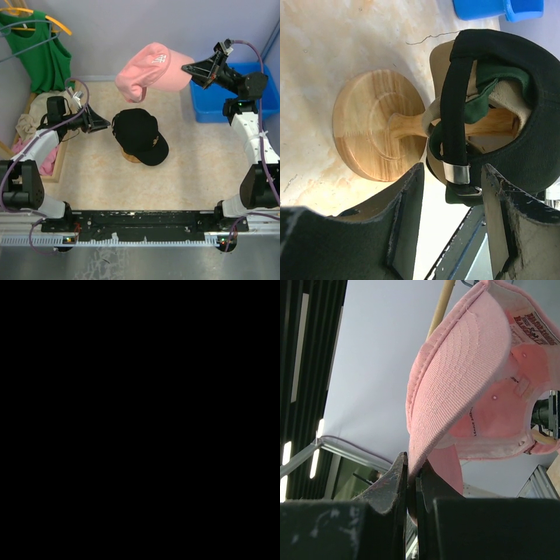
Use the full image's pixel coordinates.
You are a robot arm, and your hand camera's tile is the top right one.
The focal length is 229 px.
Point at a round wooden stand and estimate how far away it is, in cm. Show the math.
Pixel: (370, 131)
Edge pixels: (374, 70), (383, 181)
Span in pixels = √((383 - 374)² + (181 - 70)²) = 111 px
Actual span ≈ 14.4 cm
Distance from the camera = focal length · actual span / span in pixels = 229 · 14.4 / 111 = 29.7 cm
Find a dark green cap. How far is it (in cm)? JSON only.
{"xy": [496, 77], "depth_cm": 16.9}
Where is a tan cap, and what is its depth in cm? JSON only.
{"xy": [507, 96], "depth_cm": 17.4}
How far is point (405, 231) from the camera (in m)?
0.096
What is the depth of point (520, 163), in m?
0.181
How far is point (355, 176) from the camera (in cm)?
28.8
